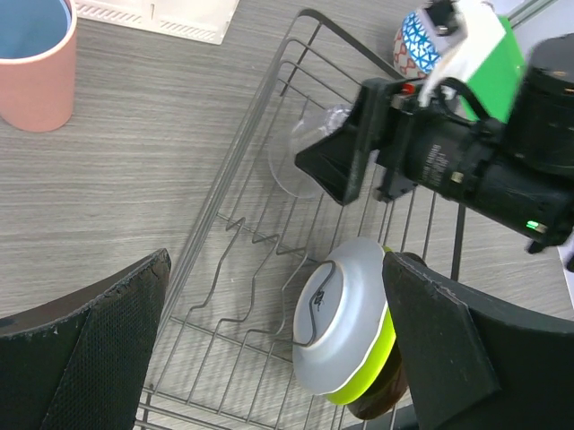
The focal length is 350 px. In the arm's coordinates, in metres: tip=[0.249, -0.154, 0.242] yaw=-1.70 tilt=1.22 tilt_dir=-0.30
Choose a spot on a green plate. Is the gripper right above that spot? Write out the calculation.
Green plate: pixel (369, 371)
Going straight down, the gripper lands at: (182, 297)
Error right in the picture ≈ 0.116 m
Error up in the picture ≈ -0.060 m
Picture right, in the arm's axes = (cos(yaw), sin(yaw)) = (cos(-1.70), sin(-1.70)) = (-0.129, -0.992)
Picture up, in the arm's axes = (-sin(yaw), cos(yaw)) = (0.992, -0.129)
Move = error right * picture right + error up * picture up = 0.116 * (-0.129, -0.992) + (-0.060) * (0.992, -0.129) = (-0.074, -0.107) m
Target = tip + move = (0.249, -0.154) + (-0.074, -0.107) = (0.175, -0.261) m
Length of the move = sqrt((-0.074)^2 + (-0.107)^2) = 0.130 m
Lined up (within 0.02 m)? 0.130 >= 0.02, so no
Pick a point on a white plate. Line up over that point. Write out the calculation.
White plate: pixel (350, 309)
Going straight down, the gripper lands at: (182, 297)
Error right in the picture ≈ 0.110 m
Error up in the picture ≈ -0.014 m
Picture right, in the arm's axes = (cos(yaw), sin(yaw)) = (cos(-1.70), sin(-1.70)) = (-0.129, -0.992)
Picture up, in the arm's axes = (-sin(yaw), cos(yaw)) = (0.992, -0.129)
Move = error right * picture right + error up * picture up = 0.110 * (-0.129, -0.992) + (-0.014) * (0.992, -0.129) = (-0.028, -0.107) m
Target = tip + move = (0.249, -0.154) + (-0.028, -0.107) = (0.221, -0.261) m
Length of the move = sqrt((-0.028)^2 + (-0.107)^2) = 0.111 m
Already lined up (within 0.02 m)? 0.111 >= 0.02, so no
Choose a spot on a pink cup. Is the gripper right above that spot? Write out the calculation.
Pink cup: pixel (39, 82)
Going straight down, the gripper lands at: (182, 297)
Error right in the picture ≈ -0.127 m
Error up in the picture ≈ 0.133 m
Picture right, in the arm's axes = (cos(yaw), sin(yaw)) = (cos(-1.70), sin(-1.70)) = (-0.129, -0.992)
Picture up, in the arm's axes = (-sin(yaw), cos(yaw)) = (0.992, -0.129)
Move = error right * picture right + error up * picture up = -0.127 * (-0.129, -0.992) + 0.133 * (0.992, -0.129) = (0.148, 0.109) m
Target = tip + move = (0.249, -0.154) + (0.148, 0.109) = (0.397, -0.045) m
Length of the move = sqrt(0.148^2 + 0.109^2) = 0.184 m
Lined up (within 0.02 m)? 0.184 >= 0.02, so no
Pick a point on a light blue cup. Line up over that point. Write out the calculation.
Light blue cup: pixel (34, 26)
Going straight down, the gripper lands at: (182, 297)
Error right in the picture ≈ -0.145 m
Error up in the picture ≈ 0.197 m
Picture right, in the arm's axes = (cos(yaw), sin(yaw)) = (cos(-1.70), sin(-1.70)) = (-0.129, -0.992)
Picture up, in the arm's axes = (-sin(yaw), cos(yaw)) = (0.992, -0.129)
Move = error right * picture right + error up * picture up = -0.145 * (-0.129, -0.992) + 0.197 * (0.992, -0.129) = (0.214, 0.118) m
Target = tip + move = (0.249, -0.154) + (0.214, 0.118) = (0.463, -0.036) m
Length of the move = sqrt(0.214^2 + 0.118^2) = 0.244 m
Already lined up (within 0.02 m)? 0.244 >= 0.02, so no
